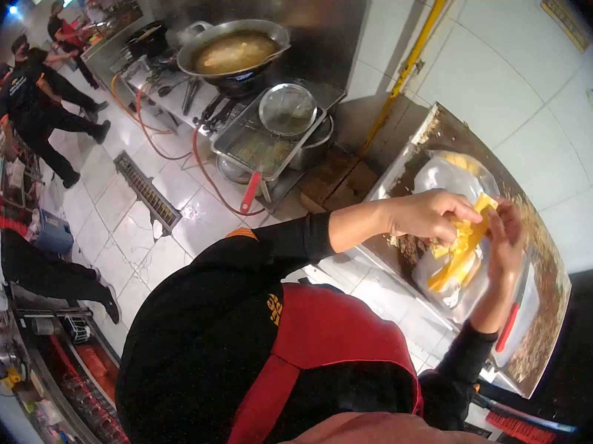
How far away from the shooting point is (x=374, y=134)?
1.07m

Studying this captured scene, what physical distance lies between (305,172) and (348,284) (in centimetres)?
69.9

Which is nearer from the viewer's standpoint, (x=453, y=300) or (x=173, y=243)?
(x=453, y=300)

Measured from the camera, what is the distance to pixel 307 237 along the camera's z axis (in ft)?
0.94

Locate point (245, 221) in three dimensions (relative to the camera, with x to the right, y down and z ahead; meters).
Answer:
(-0.316, -0.005, 1.401)

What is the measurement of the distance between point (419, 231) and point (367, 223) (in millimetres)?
63

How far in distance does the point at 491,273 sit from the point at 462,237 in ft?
0.26

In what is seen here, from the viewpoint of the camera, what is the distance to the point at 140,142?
1.63 metres

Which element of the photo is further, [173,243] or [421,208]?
[173,243]

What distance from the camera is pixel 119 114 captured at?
1588 millimetres

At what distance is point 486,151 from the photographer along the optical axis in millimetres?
524

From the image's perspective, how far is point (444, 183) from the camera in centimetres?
41.2

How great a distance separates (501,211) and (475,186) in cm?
10.4

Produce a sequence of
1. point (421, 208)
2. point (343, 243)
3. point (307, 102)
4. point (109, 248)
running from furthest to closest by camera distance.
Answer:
point (109, 248), point (307, 102), point (343, 243), point (421, 208)

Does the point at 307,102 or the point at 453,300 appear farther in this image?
the point at 307,102

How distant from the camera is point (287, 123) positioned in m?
0.82

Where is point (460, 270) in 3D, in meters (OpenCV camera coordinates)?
(0.370, 0.108, 0.410)

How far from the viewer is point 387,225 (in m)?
0.25

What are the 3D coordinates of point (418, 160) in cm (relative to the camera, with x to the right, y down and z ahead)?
(31.1, -15.5, 50.8)

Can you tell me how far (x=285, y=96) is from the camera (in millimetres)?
820

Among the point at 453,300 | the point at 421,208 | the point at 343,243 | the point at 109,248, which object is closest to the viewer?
the point at 421,208

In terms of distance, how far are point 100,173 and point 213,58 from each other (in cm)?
164.6

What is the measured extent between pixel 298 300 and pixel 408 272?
29.4 centimetres
